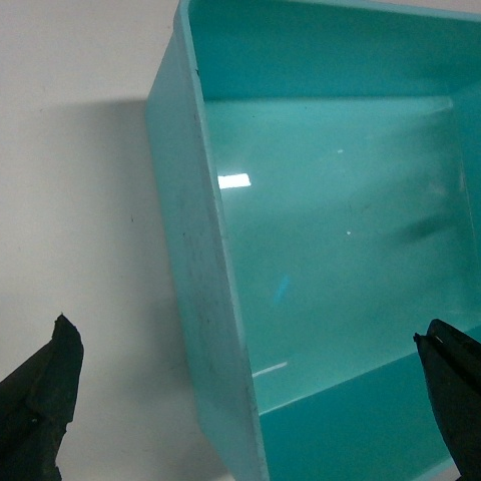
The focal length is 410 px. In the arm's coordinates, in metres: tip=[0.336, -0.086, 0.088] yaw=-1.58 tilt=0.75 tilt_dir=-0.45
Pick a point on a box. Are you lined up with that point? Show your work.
Box: pixel (346, 207)
Going straight down, the gripper lands at: (142, 321)
Error right in the image: about 0.154 m
Error up in the image: about 0.078 m
Image right, in the arm's axes = (cos(yaw), sin(yaw)) = (cos(-1.58), sin(-1.58)) = (-0.009, -1.000)
Image up, in the arm's axes = (-sin(yaw), cos(yaw)) = (1.000, -0.009)
Move = error right * image right + error up * image up = 0.154 * (-0.009, -1.000) + 0.078 * (1.000, -0.009) = (0.077, -0.155) m
Target = tip + move = (0.336, -0.086) + (0.077, -0.155) = (0.413, -0.241) m
Length of the move = sqrt(0.077^2 + (-0.155)^2) = 0.173 m
Lined up (within 0.02 m)? 0.173 >= 0.02, so no
